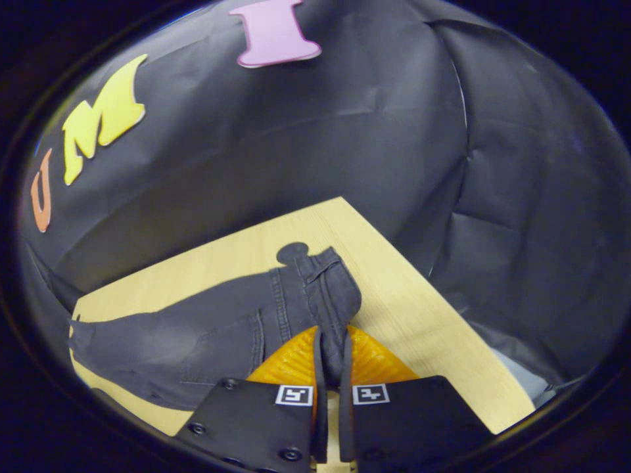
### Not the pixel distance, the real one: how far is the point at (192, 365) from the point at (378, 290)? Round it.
Straight line: 23 centimetres.

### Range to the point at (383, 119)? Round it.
Maybe 38 centimetres.

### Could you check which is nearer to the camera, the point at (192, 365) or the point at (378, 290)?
The point at (192, 365) is closest.

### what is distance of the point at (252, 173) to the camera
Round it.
Roughly 39 centimetres.

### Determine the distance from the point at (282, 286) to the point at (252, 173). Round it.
28 centimetres or so.

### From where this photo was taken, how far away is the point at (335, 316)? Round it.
Approximately 17 centimetres.

